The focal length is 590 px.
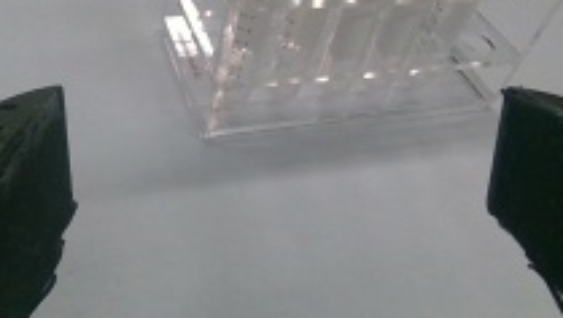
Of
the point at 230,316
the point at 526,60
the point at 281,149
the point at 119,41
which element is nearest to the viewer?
the point at 230,316

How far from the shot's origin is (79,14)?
0.28m

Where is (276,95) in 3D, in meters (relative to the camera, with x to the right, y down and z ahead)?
(-0.003, -0.029, 0.263)

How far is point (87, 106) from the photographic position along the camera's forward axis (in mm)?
244

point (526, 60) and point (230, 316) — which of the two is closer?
point (230, 316)

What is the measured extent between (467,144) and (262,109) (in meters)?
0.10

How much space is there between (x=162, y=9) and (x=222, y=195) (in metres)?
0.12

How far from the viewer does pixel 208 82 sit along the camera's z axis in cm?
26.6

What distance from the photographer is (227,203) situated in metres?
0.23

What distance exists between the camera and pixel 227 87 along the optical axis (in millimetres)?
234

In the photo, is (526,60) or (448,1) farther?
(526,60)

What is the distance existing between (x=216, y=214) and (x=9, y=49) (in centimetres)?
12.8

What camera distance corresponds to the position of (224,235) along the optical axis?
8.54 inches

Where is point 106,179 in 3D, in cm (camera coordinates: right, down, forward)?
(-6.8, 0.8, 22.1)

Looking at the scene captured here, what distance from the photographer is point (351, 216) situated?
9.34 inches

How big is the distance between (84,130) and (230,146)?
0.06m

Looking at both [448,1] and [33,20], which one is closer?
[448,1]

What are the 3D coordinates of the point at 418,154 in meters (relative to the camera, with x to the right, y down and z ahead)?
(0.061, -0.002, 0.270)

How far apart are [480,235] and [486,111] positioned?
82mm

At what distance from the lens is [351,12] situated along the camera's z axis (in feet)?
0.74

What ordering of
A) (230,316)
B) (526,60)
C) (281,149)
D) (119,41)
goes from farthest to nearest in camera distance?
(526,60) > (119,41) > (281,149) > (230,316)

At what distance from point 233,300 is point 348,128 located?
0.346 ft

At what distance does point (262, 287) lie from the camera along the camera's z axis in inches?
8.14
